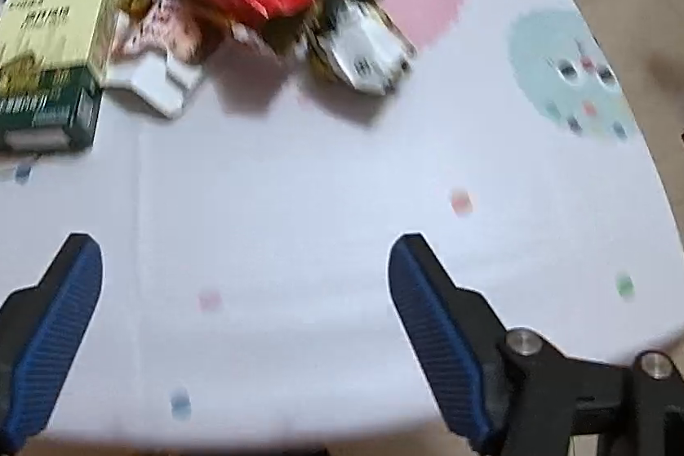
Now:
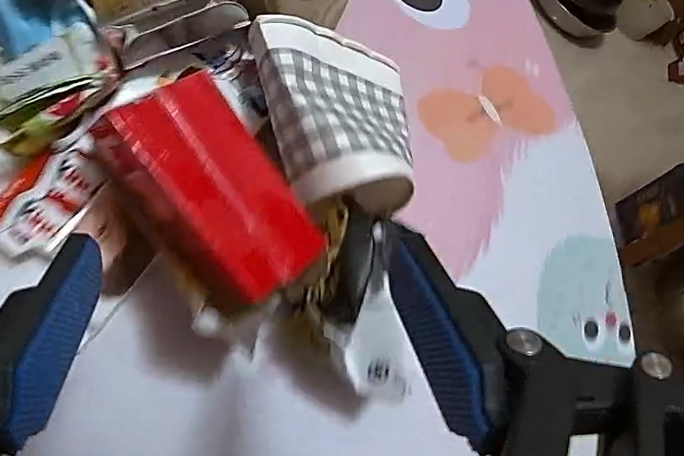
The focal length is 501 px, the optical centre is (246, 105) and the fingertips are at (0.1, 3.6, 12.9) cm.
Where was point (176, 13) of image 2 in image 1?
out of view
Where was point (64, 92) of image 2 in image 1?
out of view
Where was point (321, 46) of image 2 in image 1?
out of view
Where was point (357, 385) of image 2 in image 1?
[352, 80]
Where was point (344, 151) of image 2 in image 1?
out of view
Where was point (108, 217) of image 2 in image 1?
[189, 23]
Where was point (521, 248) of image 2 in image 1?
[488, 19]
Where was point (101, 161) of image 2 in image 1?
out of view
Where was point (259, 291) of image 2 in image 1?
[271, 16]
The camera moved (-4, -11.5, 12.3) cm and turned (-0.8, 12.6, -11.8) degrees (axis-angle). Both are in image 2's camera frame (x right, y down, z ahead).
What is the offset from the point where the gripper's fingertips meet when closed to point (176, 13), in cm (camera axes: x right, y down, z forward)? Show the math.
In image 1: out of view, so can't triangulate
Depth by eye ≈ 22.0 cm
Right of the camera = (x − centre x) × depth ÷ focal length = (176 − 246) × 22.0 ÷ 501 = -3.1 cm
Down from the camera = (y − centre y) × depth ÷ focal length = (13 − 105) × 22.0 ÷ 501 = -4.0 cm
Offset = (right, down, depth) − fingertips = (-3.1, -4.0, 22.0) − (0.1, 3.6, 12.9) = (-3.2, -7.6, 9.1) cm
Would the fingertips close on that exact spot? no
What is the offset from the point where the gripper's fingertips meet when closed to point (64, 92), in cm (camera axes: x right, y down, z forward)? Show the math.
In image 1: out of view, so can't triangulate
Depth by eye ≈ 19.1 cm
Right of the camera ≈ -7.3 cm
Down from the camera ≈ -0.5 cm
Offset = (right, down, depth) − fingertips = (-7.3, -0.5, 19.1) − (0.1, 3.6, 12.9) = (-7.4, -4.1, 6.2) cm
Would the fingertips close on that exact spot? no
